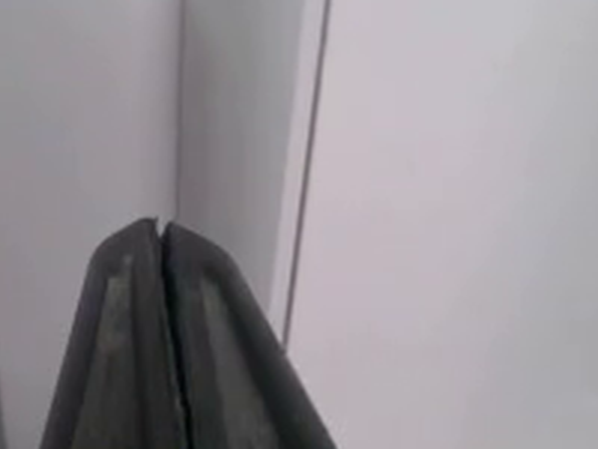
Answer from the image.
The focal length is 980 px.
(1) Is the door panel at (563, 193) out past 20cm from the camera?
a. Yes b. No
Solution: a
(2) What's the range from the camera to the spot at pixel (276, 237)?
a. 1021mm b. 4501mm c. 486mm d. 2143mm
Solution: c
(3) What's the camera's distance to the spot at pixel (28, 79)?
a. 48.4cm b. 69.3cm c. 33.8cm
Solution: b
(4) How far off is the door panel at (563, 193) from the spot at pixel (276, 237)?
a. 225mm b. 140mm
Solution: b
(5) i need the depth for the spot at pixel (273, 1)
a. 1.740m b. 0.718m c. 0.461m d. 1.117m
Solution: c
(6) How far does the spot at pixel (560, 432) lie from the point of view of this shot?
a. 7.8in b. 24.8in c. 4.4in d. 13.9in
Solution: b
